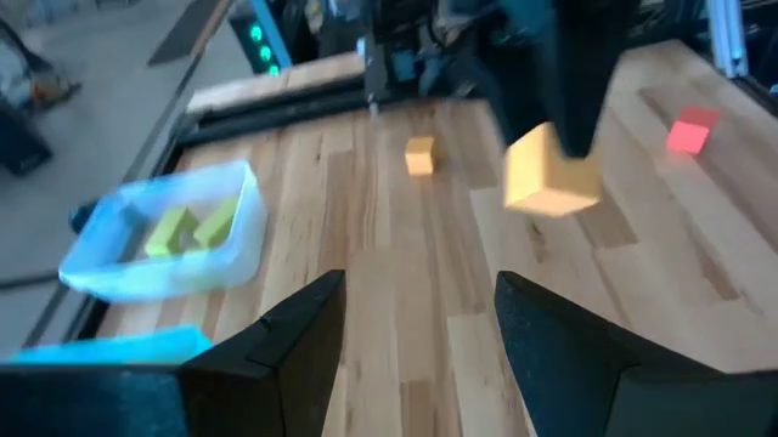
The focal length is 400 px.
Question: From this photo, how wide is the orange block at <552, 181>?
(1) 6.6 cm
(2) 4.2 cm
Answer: (2) 4.2 cm

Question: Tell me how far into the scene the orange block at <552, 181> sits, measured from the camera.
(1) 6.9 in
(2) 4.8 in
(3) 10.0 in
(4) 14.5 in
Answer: (1) 6.9 in

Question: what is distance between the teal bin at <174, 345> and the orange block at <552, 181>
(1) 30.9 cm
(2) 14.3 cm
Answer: (1) 30.9 cm

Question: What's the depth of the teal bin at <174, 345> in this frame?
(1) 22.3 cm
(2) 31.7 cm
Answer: (2) 31.7 cm

